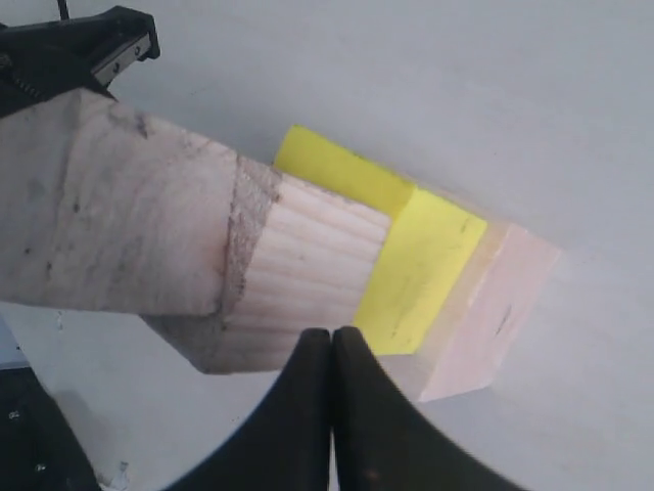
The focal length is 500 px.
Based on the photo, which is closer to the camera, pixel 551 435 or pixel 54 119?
pixel 54 119

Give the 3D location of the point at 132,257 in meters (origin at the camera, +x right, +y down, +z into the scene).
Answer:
(-0.039, 0.006, 0.102)

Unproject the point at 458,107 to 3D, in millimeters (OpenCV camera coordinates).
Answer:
(79, -70, 299)

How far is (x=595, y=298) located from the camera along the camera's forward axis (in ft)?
0.787

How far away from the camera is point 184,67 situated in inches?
18.60

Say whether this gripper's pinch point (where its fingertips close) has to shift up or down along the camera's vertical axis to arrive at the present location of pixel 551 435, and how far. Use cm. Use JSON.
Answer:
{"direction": "down", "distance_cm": 6.5}

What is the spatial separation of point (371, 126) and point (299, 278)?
217mm

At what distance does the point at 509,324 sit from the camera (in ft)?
0.776

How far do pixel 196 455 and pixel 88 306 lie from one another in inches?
12.73

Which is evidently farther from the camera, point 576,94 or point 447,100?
point 447,100

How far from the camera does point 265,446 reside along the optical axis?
71 mm

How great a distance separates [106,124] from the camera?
0.313ft

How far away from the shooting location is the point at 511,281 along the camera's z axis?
21.2cm

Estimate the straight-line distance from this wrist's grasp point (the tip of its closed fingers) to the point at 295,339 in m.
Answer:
0.022

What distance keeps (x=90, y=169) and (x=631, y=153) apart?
0.241 meters

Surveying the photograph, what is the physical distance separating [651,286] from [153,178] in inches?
8.76

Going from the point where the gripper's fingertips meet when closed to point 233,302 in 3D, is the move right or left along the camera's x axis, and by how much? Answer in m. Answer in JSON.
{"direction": "left", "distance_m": 0.024}

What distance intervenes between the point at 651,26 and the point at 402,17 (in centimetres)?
14.5

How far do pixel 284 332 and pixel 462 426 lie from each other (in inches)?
6.77

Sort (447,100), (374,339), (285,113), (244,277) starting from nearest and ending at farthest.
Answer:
(244,277) → (374,339) → (447,100) → (285,113)

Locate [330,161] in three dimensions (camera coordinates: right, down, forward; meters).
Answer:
(0.002, -0.022, 0.167)

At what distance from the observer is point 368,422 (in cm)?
7.8

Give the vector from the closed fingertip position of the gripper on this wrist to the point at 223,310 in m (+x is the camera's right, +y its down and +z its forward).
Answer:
(-0.026, -0.013, 0.001)

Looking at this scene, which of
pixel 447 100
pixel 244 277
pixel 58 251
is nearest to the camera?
pixel 58 251

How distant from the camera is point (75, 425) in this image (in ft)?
1.551

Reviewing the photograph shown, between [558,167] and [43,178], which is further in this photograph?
[558,167]

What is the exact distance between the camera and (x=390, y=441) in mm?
72
